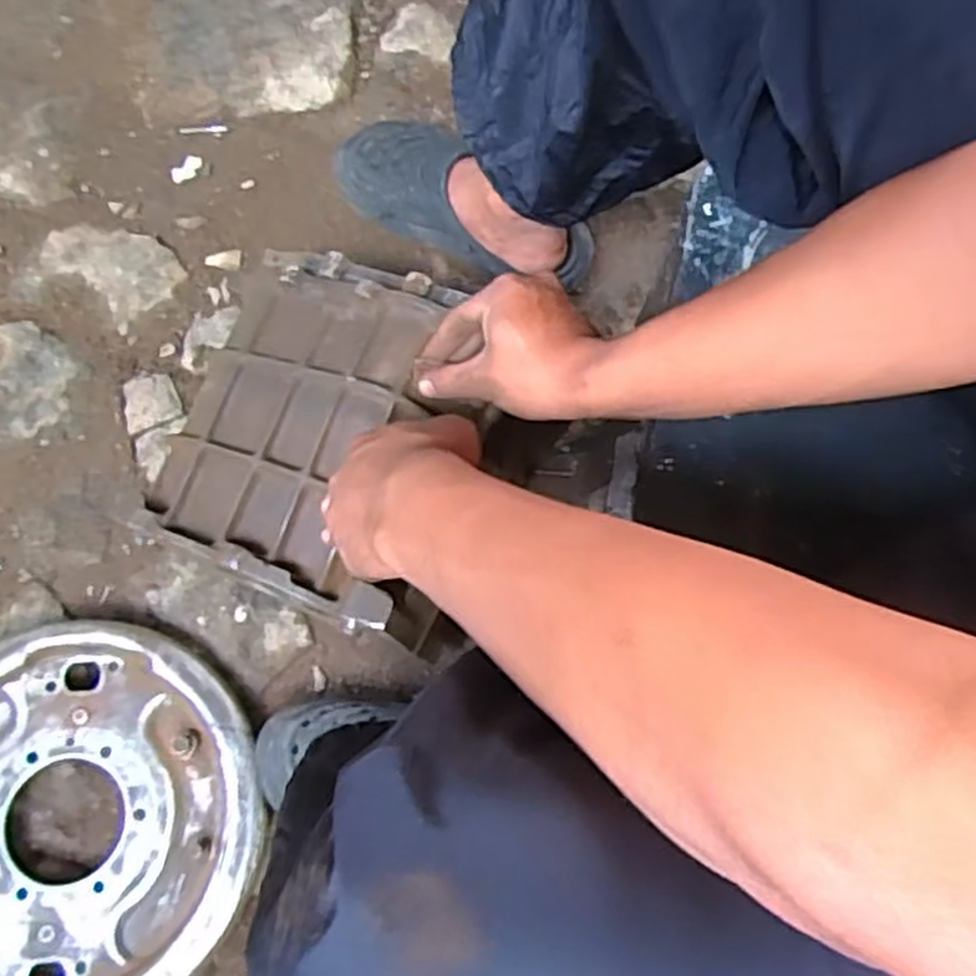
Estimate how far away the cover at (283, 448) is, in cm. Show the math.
Edge pixels: (329, 253), (332, 620)
Real span ≈ 25.7 cm
Span in pixels = √((332 − 329)² + (620 − 253)²) = 367 px
Focal length ≈ 830 px
Distance from the camera = focal length × real span ÷ span in pixels = 830 × 25.7 ÷ 367 = 58.1 cm
